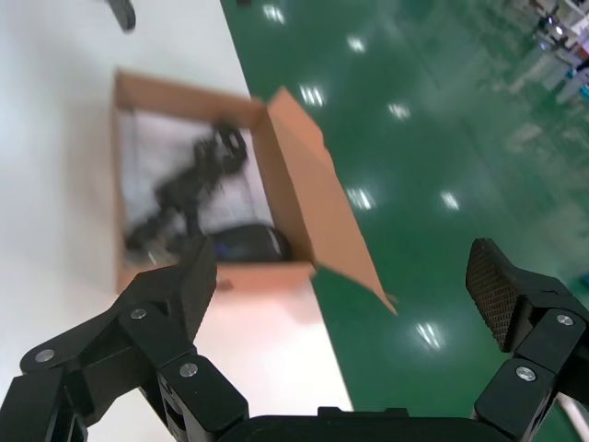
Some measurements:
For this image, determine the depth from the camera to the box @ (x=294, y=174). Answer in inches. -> Depth: 18.6 in.
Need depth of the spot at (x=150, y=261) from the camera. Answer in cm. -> Looks like 36.6 cm.
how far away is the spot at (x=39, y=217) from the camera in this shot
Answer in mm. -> I'd say 358 mm.
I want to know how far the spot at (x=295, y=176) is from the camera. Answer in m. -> It's about 0.471 m away.
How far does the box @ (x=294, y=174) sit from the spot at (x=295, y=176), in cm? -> Just about 0.3 cm.
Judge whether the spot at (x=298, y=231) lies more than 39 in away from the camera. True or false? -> False.
